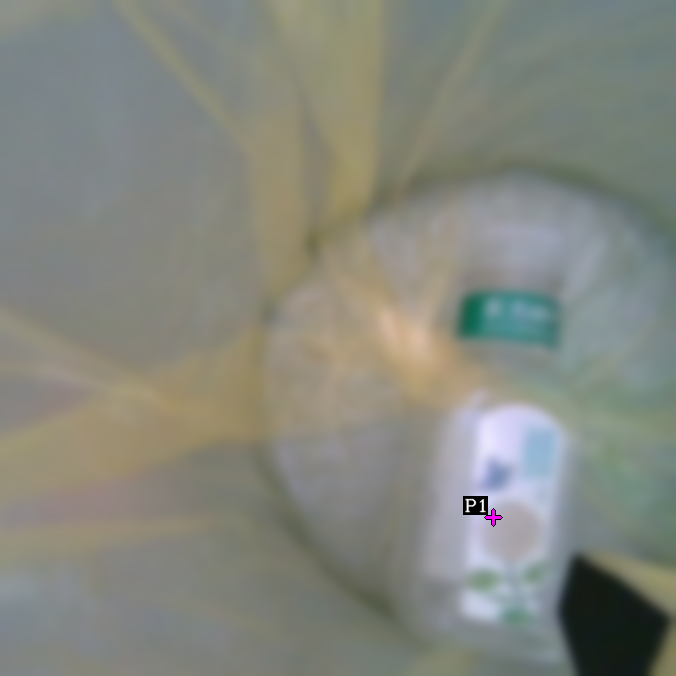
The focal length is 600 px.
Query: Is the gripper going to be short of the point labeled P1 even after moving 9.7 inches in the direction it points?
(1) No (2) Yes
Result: 1
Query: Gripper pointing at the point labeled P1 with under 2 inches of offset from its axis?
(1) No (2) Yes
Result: 1
